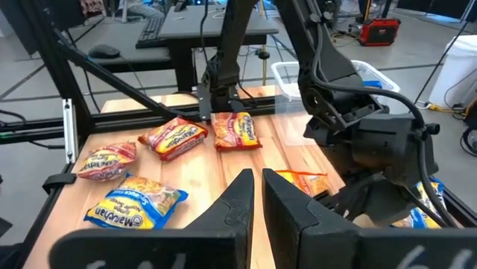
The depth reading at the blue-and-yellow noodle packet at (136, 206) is 40.8cm.
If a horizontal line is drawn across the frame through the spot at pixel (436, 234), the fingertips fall above it.
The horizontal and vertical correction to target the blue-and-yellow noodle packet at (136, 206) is 17.9cm to the left and 20.0cm down.
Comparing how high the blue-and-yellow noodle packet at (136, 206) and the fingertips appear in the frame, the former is lower.
